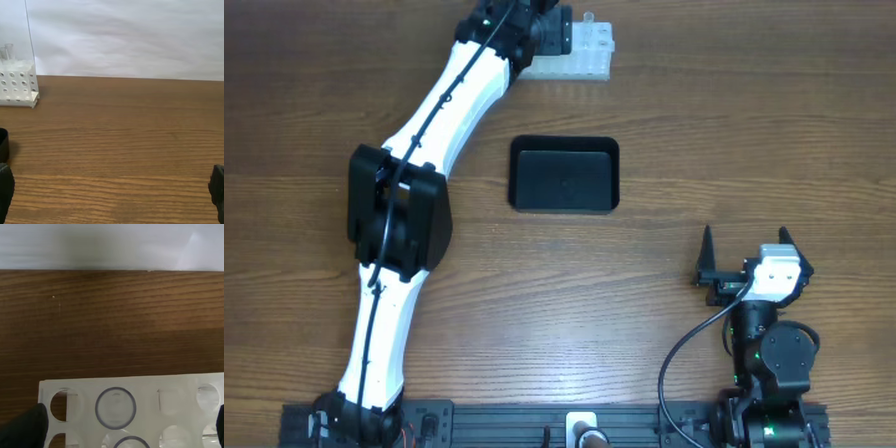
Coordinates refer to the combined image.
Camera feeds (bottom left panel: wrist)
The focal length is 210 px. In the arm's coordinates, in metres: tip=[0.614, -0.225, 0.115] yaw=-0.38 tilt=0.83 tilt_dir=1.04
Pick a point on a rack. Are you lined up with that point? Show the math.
Rack: pixel (77, 387)
Where the gripper would land if lowered vertically: (126, 416)
Gap right in the picture ≈ -0.030 m
Gap up in the picture ≈ 0.016 m
Picture right, in the arm's axes = (cos(yaw), sin(yaw)) = (cos(-0.38), sin(-0.38)) = (0.929, -0.371)
Picture up, in the arm's axes = (-sin(yaw), cos(yaw)) = (0.371, 0.929)
Move = gap right · picture right + gap up · picture up = -0.030 · (0.929, -0.371) + 0.016 · (0.371, 0.929) = (-0.022, 0.026) m
Goal = tip + move = (0.614, -0.225) + (-0.022, 0.026) = (0.592, -0.199) m
Distance to move = √((-0.022)² + 0.026²) = 0.034 m
Lined up (within 0.02 m)? 0.034 ≥ 0.02, so no
